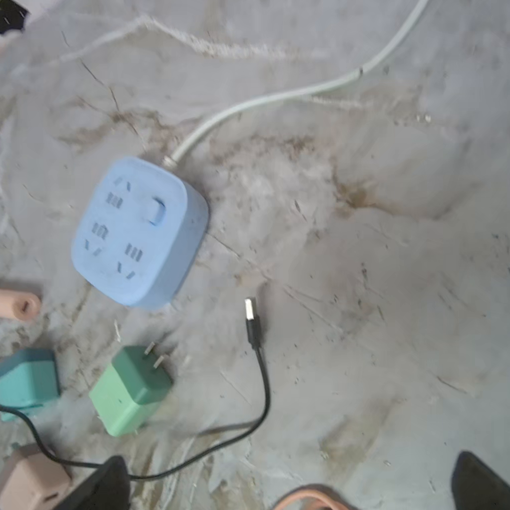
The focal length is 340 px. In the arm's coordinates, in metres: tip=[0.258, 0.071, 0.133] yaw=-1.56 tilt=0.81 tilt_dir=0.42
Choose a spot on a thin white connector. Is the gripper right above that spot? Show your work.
Thin white connector: pixel (304, 92)
Going straight down, the gripper lands at: (368, 425)
Offset right in the picture ≈ -0.035 m
Offset up in the picture ≈ 0.214 m
Picture right, in the arm's axes = (cos(yaw), sin(yaw)) = (cos(-1.56), sin(-1.56)) = (0.011, -1.000)
Picture up, in the arm's axes = (-sin(yaw), cos(yaw)) = (1.000, 0.011)
Move = offset right × picture right + offset up × picture up = -0.035 × (0.011, -1.000) + 0.214 × (1.000, 0.011) = (0.214, 0.037) m
New position = tip + move = (0.258, 0.071) + (0.214, 0.037) = (0.472, 0.108) m
Distance to move = √(0.214² + 0.037²) = 0.217 m
Lined up (within 0.02 m)? 0.217 ≥ 0.02, so no
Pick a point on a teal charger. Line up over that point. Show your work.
Teal charger: pixel (27, 383)
Going straight down, the gripper lands at: (368, 425)
Offset right in the picture ≈ -0.265 m
Offset up in the picture ≈ 0.018 m
Picture right, in the arm's axes = (cos(yaw), sin(yaw)) = (cos(-1.56), sin(-1.56)) = (0.011, -1.000)
Picture up, in the arm's axes = (-sin(yaw), cos(yaw)) = (1.000, 0.011)
Move = offset right × picture right + offset up × picture up = -0.265 × (0.011, -1.000) + 0.018 × (1.000, 0.011) = (0.015, 0.265) m
New position = tip + move = (0.258, 0.071) + (0.015, 0.265) = (0.273, 0.336) m
Distance to move = √(0.015² + 0.265²) = 0.265 m
Lined up already (within 0.02 m)? 0.265 ≥ 0.02, so no
